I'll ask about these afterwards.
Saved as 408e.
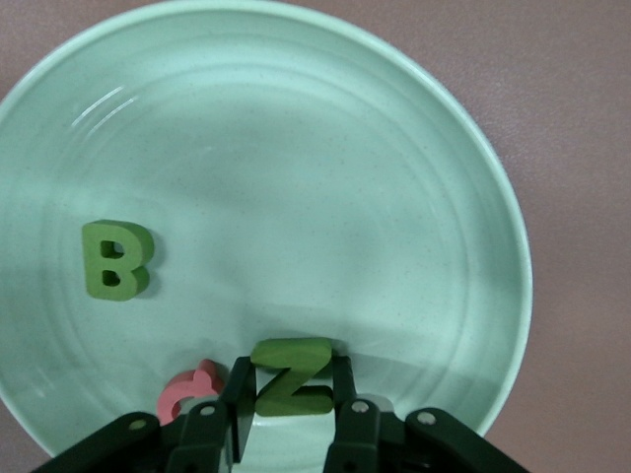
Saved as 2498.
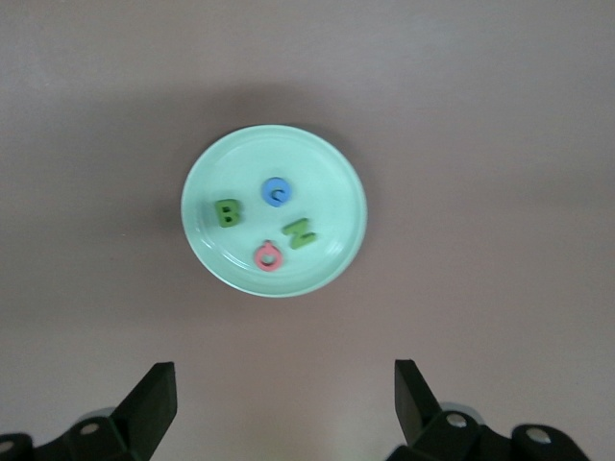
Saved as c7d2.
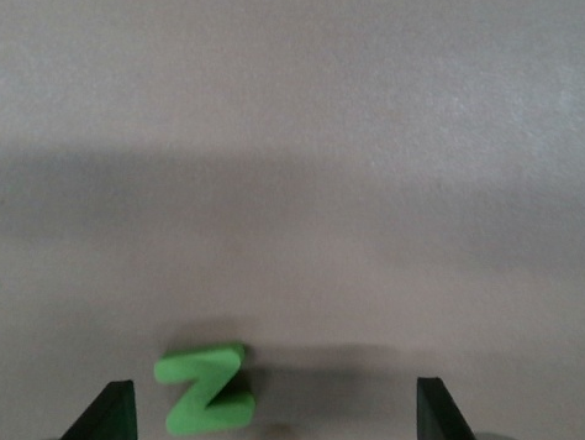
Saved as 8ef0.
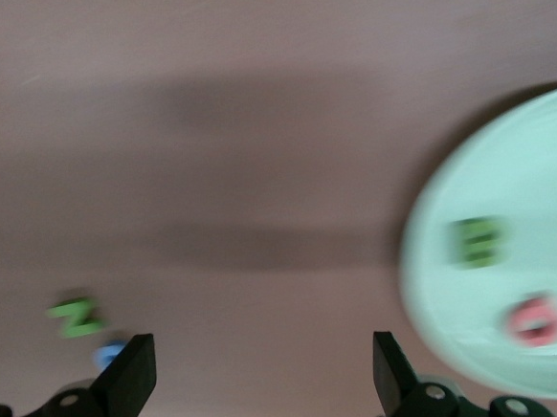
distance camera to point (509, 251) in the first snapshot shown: 12.3 centimetres
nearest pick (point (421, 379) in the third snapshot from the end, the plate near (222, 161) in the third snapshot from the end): point (421, 379) in the third snapshot from the end
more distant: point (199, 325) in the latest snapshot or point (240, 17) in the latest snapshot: point (199, 325) in the latest snapshot
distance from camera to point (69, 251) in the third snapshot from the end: 44.5 centimetres
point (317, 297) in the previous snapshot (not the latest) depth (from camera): 17.4 centimetres
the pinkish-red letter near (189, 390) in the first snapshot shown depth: 16.0 centimetres
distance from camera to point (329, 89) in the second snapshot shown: 37.9 centimetres
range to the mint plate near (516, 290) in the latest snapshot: 23.6 centimetres
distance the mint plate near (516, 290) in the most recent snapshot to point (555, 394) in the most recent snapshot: 7.1 centimetres
